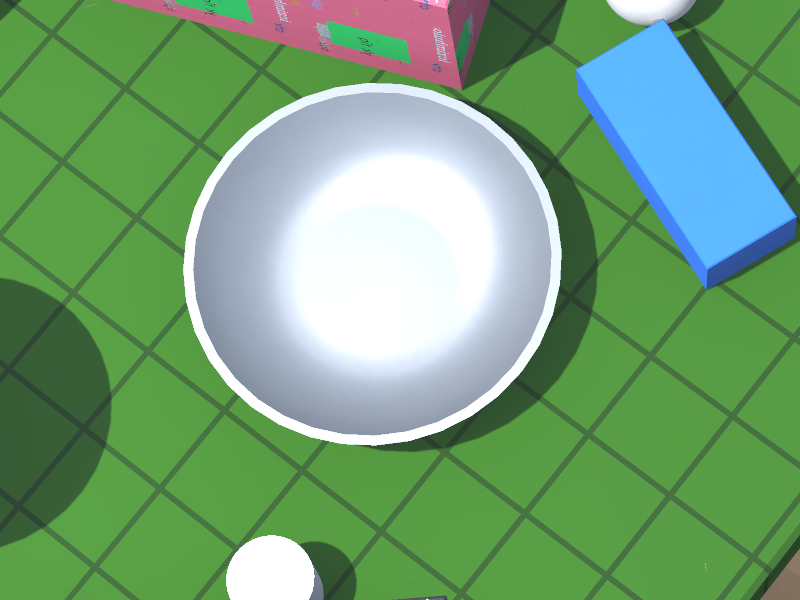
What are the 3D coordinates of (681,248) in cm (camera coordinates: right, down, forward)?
(8.5, -1.6, 90.9)

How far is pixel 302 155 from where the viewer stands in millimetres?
920

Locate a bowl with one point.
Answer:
[372,264]

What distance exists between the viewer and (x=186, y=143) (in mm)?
937

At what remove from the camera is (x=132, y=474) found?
908 mm

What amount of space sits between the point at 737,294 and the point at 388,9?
0.14 m

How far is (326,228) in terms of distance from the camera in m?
0.92

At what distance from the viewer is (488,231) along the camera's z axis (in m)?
0.91

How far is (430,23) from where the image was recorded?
2.905 feet

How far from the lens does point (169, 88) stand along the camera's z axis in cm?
94.3

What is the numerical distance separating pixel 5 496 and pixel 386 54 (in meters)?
0.18

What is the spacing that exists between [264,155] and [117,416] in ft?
0.30

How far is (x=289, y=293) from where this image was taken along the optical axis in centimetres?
91.6

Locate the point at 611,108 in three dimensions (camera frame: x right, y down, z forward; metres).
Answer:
(0.064, -0.058, 0.905)

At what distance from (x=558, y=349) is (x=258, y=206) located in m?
0.10
